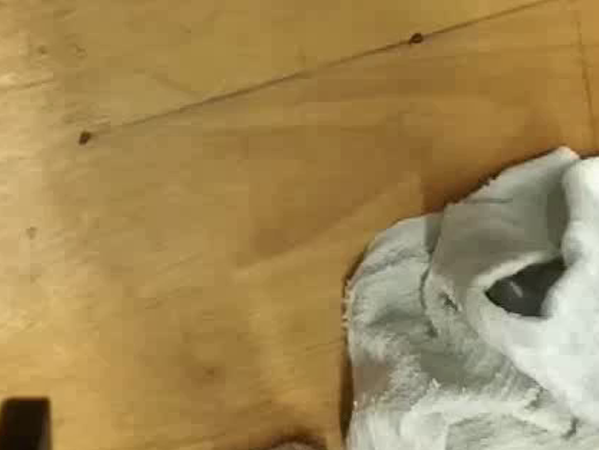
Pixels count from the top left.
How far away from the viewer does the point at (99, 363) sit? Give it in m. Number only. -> 0.463
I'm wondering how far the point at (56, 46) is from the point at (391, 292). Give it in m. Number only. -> 0.176
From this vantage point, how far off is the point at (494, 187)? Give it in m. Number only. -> 0.463
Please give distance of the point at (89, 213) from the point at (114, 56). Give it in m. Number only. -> 0.067
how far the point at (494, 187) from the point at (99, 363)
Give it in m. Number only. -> 0.186
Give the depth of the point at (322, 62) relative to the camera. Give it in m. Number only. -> 0.446
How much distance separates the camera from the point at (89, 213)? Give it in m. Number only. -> 0.443
